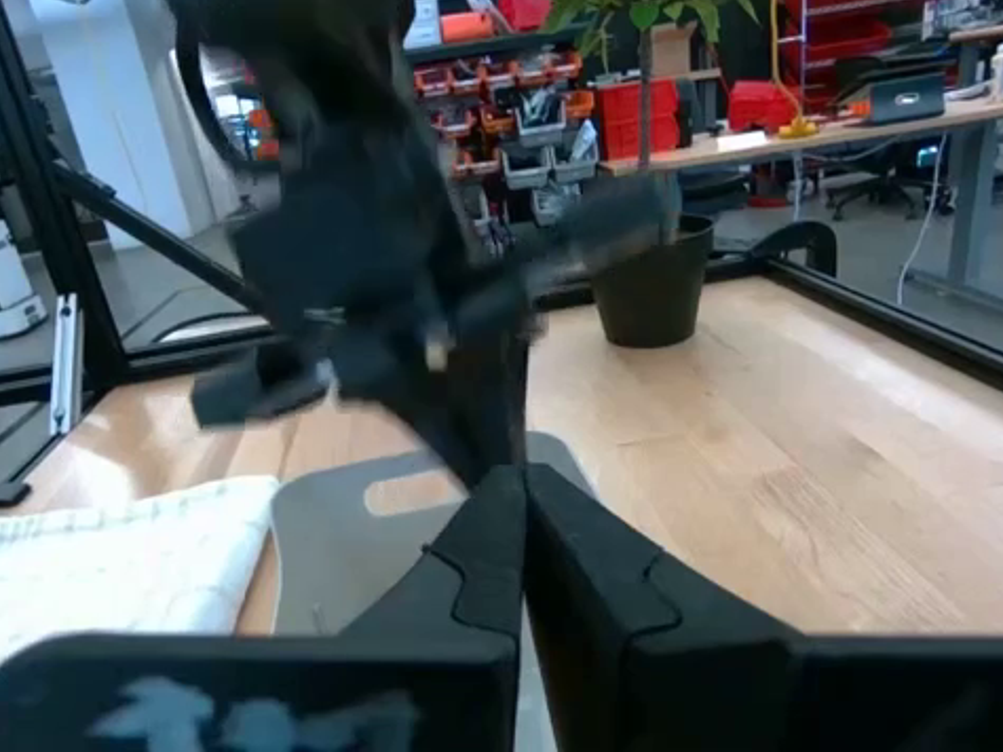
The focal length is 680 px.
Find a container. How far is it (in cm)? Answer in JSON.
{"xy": [647, 288], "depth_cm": 57.7}
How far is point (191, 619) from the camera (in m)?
0.33
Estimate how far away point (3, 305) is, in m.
4.96
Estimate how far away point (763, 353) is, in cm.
56.5
